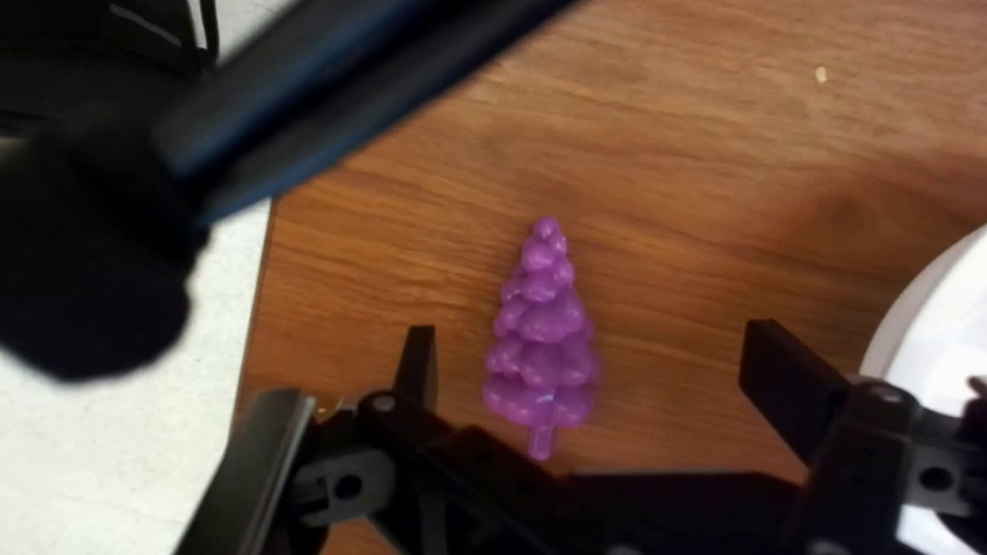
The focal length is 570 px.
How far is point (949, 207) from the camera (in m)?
0.21
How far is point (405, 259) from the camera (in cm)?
21.8
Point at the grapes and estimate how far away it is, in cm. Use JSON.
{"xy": [542, 332], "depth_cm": 18.1}
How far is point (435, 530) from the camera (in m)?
0.10
